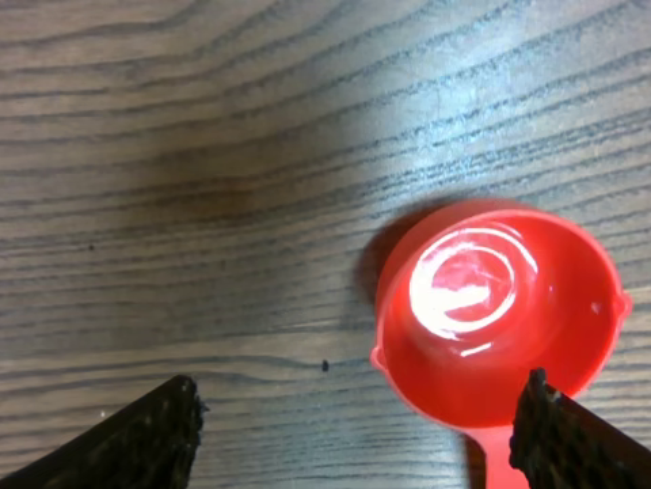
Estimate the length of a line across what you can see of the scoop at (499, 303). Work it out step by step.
True span ~ 6.3 cm
Edge pixels: (428, 417), (555, 216)
Apparent span = sqrt((555 - 428)**2 + (417 - 216)**2) = 238 px
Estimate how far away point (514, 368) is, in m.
0.13
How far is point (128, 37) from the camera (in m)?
0.12
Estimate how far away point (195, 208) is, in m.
0.14
